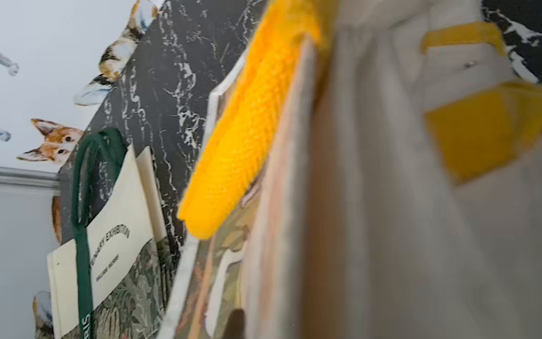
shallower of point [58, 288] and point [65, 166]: Point [58, 288]
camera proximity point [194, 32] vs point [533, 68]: Point [533, 68]
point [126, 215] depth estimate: 59 cm
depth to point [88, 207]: 72 cm
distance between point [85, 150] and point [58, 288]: 25 cm
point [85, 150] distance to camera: 73 cm
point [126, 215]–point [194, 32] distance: 30 cm
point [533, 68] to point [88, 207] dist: 74 cm
